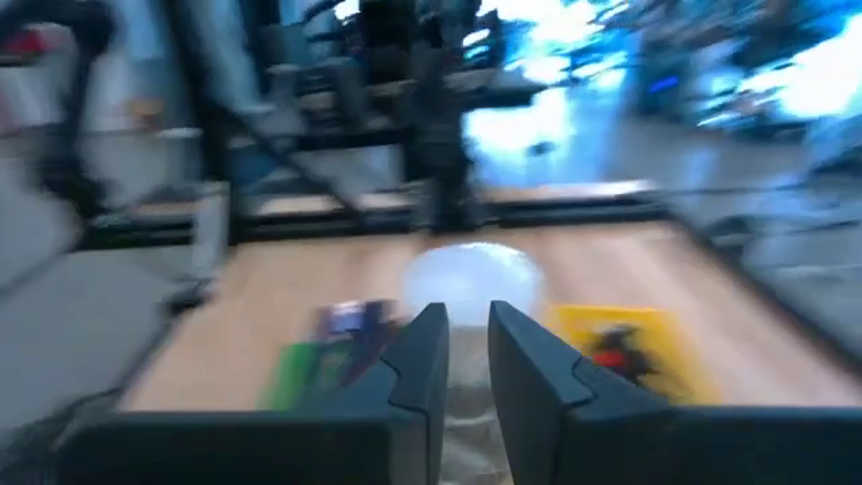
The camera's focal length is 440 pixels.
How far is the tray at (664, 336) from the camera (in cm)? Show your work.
Real size ~ 15.9 cm
Opposite edges: (562, 304), (707, 375)
Size in pixels = sqrt((707 - 562)**2 + (375 - 304)**2) = 161 px
Distance from the camera = focal length * real size / size in pixels = 440 * 15.9 / 161 = 43.5 cm
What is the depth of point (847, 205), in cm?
256.3
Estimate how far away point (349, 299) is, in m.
0.571
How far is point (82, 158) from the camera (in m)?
0.659
